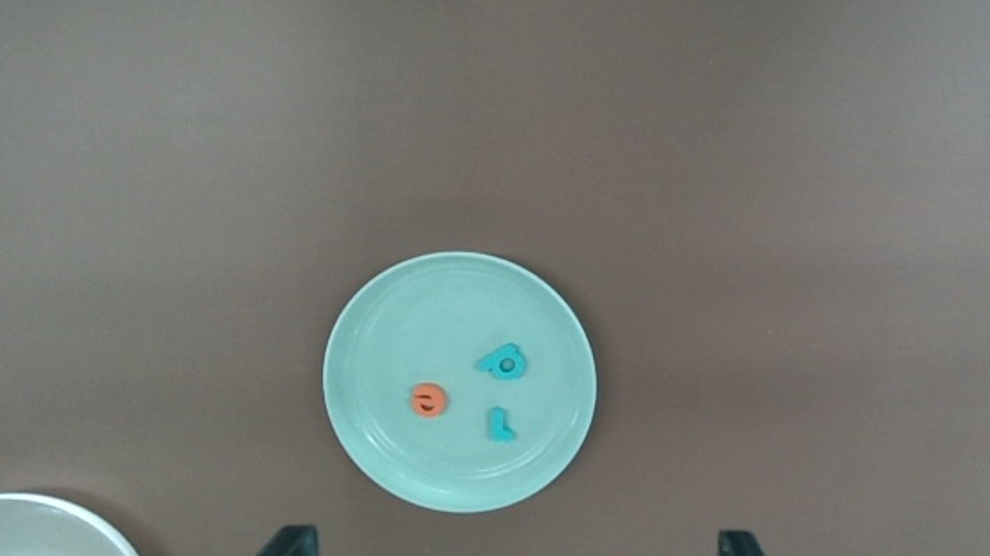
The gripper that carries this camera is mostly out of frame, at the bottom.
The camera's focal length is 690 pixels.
In this image, the depth of the green plate at pixel (468, 325) is roughly 51 cm.
The green plate at pixel (468, 325) lies to the gripper's left.
